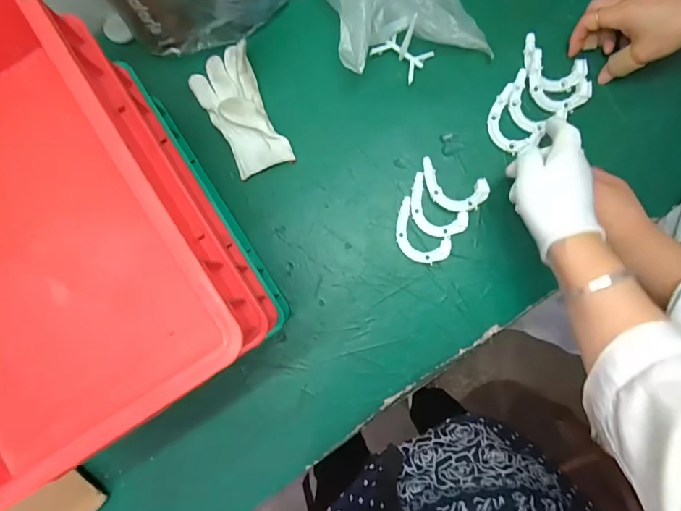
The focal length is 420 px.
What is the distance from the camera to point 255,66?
51.5cm

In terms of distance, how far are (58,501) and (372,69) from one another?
4.646 feet

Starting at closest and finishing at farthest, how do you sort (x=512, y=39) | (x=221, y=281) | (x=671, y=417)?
(x=671, y=417), (x=221, y=281), (x=512, y=39)

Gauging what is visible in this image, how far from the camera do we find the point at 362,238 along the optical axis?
507 millimetres

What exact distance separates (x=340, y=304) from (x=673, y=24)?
1.472 ft

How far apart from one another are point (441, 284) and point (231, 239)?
248 millimetres

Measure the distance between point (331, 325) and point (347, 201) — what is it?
0.497 feet

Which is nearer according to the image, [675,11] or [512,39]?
[675,11]

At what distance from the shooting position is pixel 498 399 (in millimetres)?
1212

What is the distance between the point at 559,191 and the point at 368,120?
248 millimetres

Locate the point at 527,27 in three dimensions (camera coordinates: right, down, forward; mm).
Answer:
(227, -276, 505)

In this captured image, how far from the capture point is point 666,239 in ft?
1.310

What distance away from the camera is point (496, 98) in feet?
1.639

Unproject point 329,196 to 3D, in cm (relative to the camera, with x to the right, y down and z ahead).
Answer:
(-1.3, -7.2, 51.2)

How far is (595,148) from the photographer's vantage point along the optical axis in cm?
52.9

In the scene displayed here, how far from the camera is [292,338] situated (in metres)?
0.505

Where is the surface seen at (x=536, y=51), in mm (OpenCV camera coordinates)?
(230, -239, 488)

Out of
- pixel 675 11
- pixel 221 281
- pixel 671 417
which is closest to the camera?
pixel 671 417

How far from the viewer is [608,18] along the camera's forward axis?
0.454 m

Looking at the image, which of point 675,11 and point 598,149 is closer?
point 675,11

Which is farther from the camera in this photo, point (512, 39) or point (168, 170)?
point (512, 39)

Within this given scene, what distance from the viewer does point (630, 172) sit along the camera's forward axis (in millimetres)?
522

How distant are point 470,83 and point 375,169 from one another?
154mm
